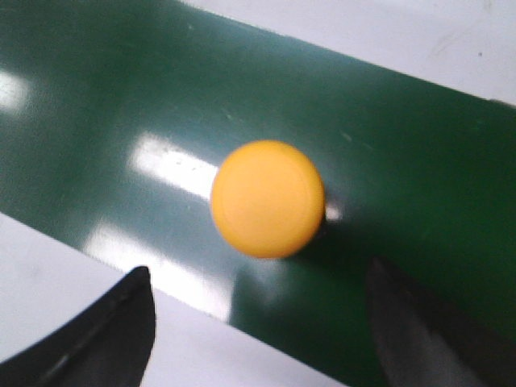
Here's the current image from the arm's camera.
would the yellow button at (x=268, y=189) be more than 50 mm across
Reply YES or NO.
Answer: NO
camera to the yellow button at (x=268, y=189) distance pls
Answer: 120 mm
